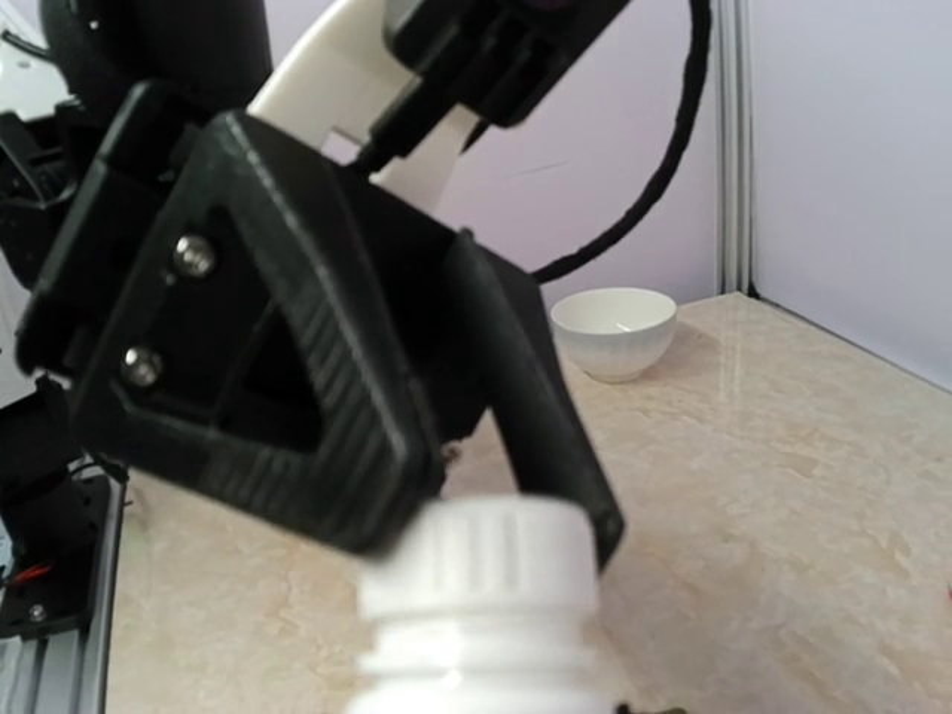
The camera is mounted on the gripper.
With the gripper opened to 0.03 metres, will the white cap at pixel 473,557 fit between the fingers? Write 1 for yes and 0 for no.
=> 1
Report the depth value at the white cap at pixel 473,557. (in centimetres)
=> Approximately 8.0 centimetres.
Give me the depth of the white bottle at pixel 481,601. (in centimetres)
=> Approximately 7.8 centimetres.
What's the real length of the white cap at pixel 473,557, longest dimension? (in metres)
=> Approximately 0.025 metres.
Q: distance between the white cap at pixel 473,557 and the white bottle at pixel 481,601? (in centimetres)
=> Approximately 0.5 centimetres.
